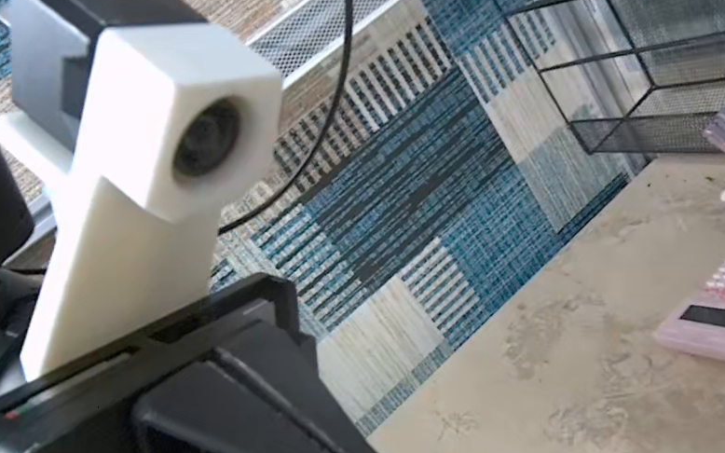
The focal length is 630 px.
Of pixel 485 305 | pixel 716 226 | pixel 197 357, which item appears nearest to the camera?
pixel 197 357

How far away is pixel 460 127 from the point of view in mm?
804

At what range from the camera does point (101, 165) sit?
0.456 ft

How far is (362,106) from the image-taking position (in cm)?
77.3

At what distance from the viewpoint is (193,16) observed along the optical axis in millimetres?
152

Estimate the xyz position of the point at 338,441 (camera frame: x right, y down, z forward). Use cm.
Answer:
(-0.5, 5.0, 15.3)

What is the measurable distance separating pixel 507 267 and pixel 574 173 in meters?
0.154

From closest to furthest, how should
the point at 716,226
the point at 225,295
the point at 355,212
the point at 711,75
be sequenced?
the point at 225,295 < the point at 716,226 < the point at 711,75 < the point at 355,212

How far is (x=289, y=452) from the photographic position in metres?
0.148

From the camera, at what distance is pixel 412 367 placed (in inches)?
32.15

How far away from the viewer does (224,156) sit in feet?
0.492

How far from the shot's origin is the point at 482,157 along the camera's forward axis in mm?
815

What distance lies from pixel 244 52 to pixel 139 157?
0.032m

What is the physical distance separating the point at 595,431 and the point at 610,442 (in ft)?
0.075

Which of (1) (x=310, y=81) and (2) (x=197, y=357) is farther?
(1) (x=310, y=81)

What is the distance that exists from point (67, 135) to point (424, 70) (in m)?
0.673

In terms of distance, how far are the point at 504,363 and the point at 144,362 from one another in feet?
1.793

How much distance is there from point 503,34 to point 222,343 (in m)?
0.715

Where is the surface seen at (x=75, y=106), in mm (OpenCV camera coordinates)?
(-56, -21, 142)

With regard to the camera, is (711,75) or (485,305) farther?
(485,305)

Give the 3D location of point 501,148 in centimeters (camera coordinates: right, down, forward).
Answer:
(18.6, -9.2, 81.9)

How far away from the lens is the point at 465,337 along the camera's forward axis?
0.833 metres
